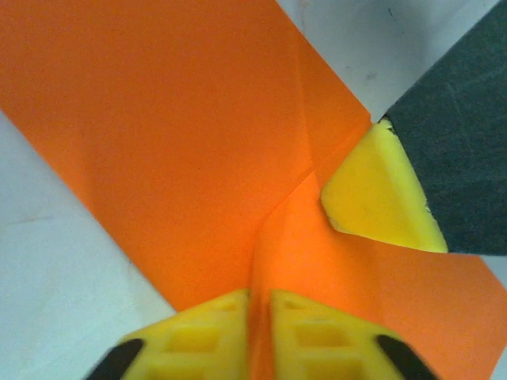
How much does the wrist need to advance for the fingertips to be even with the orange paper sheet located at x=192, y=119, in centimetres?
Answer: Approx. 3.3 cm.
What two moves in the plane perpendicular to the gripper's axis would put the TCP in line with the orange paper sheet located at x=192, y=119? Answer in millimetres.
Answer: 22 mm left / 48 mm up.
